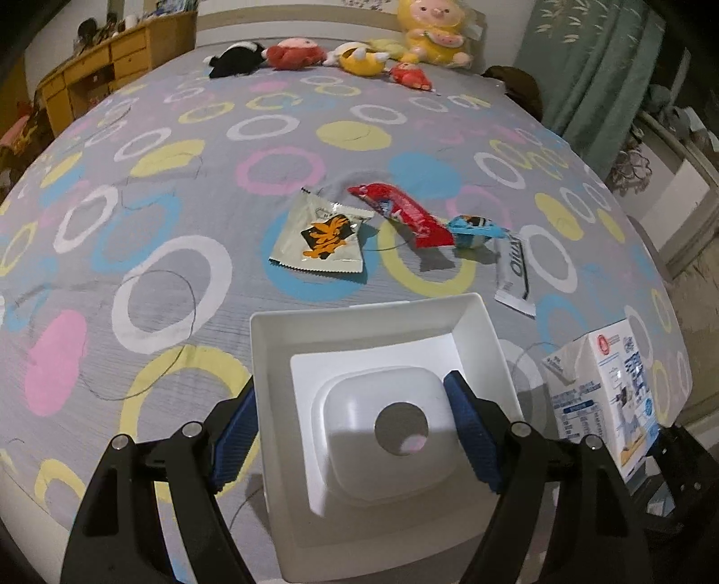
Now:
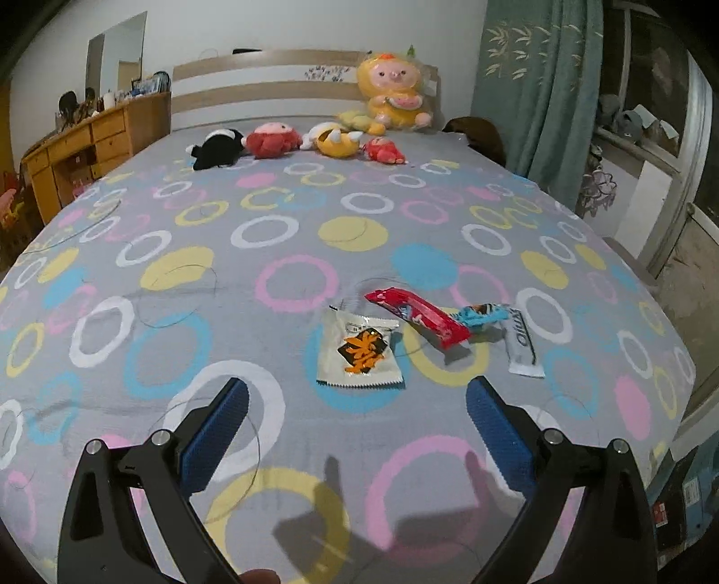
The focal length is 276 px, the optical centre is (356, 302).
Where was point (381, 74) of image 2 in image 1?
[422, 9]
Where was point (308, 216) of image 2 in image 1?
[311, 117]
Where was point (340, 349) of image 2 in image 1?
[304, 233]
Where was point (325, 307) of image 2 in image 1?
[299, 191]
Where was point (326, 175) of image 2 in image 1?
[342, 87]
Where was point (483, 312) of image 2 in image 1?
[475, 224]
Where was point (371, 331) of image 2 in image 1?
[341, 218]
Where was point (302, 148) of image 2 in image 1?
[325, 64]
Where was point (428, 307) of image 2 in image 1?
[409, 203]
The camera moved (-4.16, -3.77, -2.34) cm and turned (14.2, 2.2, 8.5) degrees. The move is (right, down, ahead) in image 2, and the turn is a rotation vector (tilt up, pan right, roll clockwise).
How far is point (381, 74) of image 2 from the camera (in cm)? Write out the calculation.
Same point in image 1: (422, 9)
Lens distortion: too large to triangulate
Depth: about 112.9 cm
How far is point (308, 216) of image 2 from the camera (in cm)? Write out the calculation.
Same point in image 1: (311, 117)
Lens distortion: too large to triangulate
Depth: about 44.4 cm
